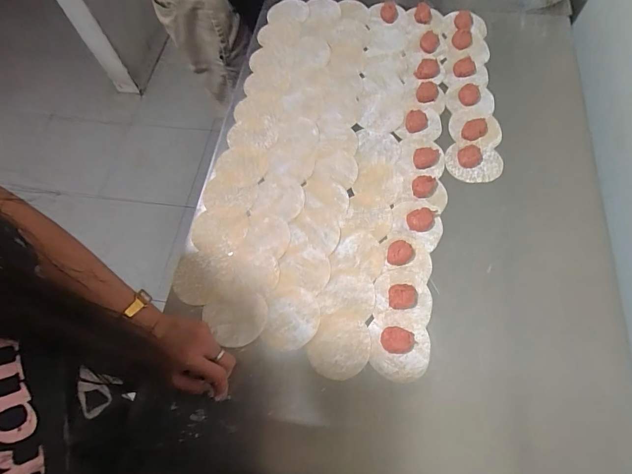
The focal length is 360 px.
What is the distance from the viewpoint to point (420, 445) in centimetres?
42.4

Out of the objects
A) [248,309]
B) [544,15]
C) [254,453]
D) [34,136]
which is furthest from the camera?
[34,136]

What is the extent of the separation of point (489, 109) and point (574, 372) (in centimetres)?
41.9

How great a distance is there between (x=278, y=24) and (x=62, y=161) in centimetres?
155.5

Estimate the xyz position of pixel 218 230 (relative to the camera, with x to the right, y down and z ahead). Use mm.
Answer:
(-146, -10, 550)

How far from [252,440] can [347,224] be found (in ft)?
1.013

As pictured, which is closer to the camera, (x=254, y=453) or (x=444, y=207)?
(x=254, y=453)

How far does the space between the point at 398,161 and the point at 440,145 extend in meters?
0.079

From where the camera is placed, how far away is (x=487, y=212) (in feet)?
1.789

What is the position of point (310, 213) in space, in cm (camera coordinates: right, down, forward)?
(-0.8, -3.5, 54.9)

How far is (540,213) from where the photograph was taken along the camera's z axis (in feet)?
1.775

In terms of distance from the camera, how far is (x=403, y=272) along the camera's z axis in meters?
0.510

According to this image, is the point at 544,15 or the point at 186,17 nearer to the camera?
the point at 544,15

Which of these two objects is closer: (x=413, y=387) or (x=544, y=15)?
(x=413, y=387)

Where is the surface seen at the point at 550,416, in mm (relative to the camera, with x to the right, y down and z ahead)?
(274, 210, 426)

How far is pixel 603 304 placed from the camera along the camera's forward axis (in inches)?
18.93

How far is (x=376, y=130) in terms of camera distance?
60.9 centimetres

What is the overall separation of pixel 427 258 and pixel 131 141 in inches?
68.51

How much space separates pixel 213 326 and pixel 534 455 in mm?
413

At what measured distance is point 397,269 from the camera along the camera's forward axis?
51.3cm

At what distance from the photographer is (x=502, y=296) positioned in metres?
0.493

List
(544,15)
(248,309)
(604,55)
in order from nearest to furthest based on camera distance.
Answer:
(248,309) → (604,55) → (544,15)

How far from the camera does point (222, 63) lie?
953 millimetres
